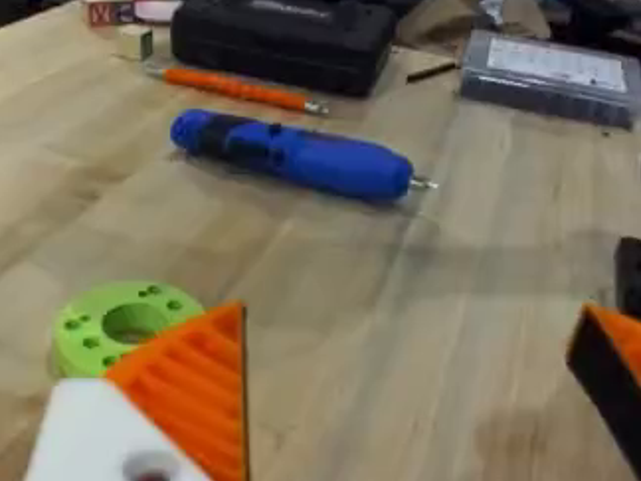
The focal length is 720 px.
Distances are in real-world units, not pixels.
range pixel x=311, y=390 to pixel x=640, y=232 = 35.5 cm
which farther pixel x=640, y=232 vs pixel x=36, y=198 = pixel x=640, y=232
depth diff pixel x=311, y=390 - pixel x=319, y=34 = -39.0 cm
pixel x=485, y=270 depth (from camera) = 53.8 cm
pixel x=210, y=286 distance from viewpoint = 47.2 cm
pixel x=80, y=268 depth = 46.9 cm
